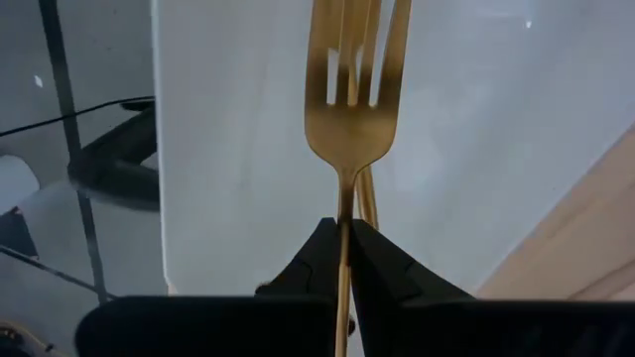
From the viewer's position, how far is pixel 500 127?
154mm

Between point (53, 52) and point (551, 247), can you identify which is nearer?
point (551, 247)

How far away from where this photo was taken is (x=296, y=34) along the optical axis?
0.489 feet

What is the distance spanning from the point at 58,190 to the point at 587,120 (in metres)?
2.05

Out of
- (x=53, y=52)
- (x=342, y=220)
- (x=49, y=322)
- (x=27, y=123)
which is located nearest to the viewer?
(x=342, y=220)

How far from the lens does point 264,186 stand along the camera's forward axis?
0.664ft

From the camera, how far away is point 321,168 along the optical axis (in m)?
0.19

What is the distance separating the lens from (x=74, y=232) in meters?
1.77

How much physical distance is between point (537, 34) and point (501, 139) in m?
0.05

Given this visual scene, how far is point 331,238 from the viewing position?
3.44 inches

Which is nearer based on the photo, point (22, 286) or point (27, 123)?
point (27, 123)

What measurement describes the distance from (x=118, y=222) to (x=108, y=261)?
39.3 centimetres

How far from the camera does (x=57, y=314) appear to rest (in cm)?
242.2

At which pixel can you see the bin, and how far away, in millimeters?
(243,129), 176 millimeters

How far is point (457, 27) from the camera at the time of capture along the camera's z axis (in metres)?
0.14

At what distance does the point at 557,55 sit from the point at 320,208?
0.461 ft

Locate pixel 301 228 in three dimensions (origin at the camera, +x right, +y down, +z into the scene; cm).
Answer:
(-1.2, 3.2, 21.7)

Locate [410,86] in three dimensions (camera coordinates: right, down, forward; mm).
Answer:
(43, -45, 153)
